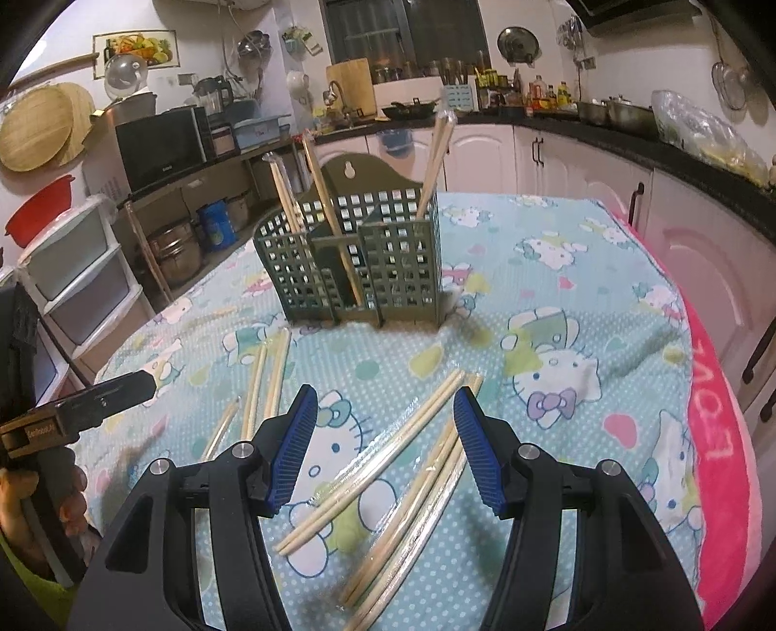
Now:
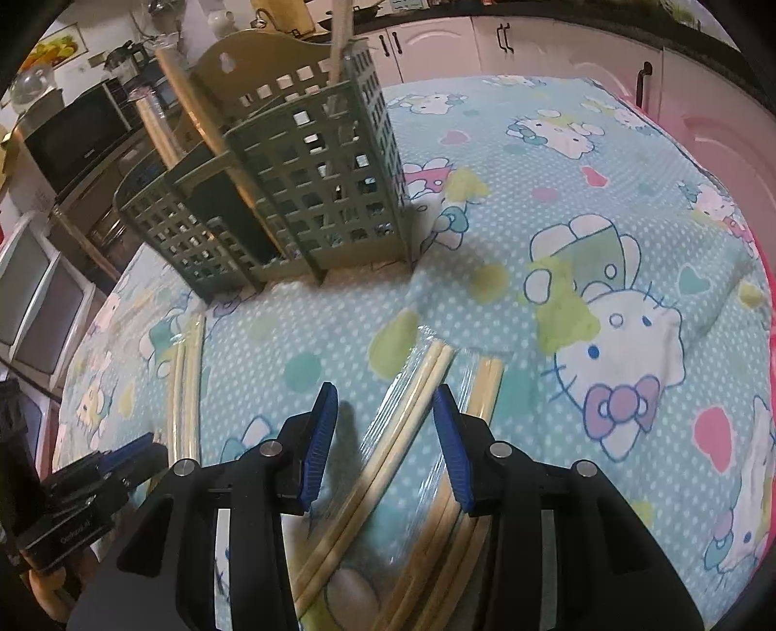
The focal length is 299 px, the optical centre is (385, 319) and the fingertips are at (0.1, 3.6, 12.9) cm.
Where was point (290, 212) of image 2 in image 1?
[377, 279]
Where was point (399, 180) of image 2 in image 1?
[439, 275]
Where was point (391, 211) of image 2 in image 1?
[434, 292]
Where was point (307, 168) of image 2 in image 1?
[395, 257]
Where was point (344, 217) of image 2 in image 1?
[406, 289]
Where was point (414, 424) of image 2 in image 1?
[437, 407]
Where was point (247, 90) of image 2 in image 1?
[357, 193]
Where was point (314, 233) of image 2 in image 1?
[386, 295]
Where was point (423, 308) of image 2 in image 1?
[444, 346]
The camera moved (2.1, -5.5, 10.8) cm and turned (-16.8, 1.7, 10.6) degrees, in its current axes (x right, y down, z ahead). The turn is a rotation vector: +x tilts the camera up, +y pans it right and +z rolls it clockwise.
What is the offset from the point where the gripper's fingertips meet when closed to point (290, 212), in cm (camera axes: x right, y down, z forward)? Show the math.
Same point in image 1: (377, 279)
Lens distortion: too large to triangulate
Estimated depth ≈ 14.3 cm
Right of the camera ≈ -5.0 cm
Down from the camera ≈ -5.6 cm
Offset = (right, down, depth) − fingertips = (-5.0, -5.6, 14.3) − (0.1, 3.6, 12.9) = (-5.1, -9.2, 1.4) cm
If I closed now, would that point be between the fingertips? no
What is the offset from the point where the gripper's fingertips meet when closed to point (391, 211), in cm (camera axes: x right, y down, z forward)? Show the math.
Same point in image 1: (434, 292)
Lens distortion: too large to triangulate
Estimated depth ≈ 14.1 cm
Right of the camera ≈ 0.3 cm
Down from the camera ≈ -5.3 cm
Offset = (right, down, depth) − fingertips = (0.3, -5.3, 14.1) − (0.1, 3.6, 12.9) = (0.2, -8.9, 1.2) cm
If I closed now, would that point be between the fingertips? no
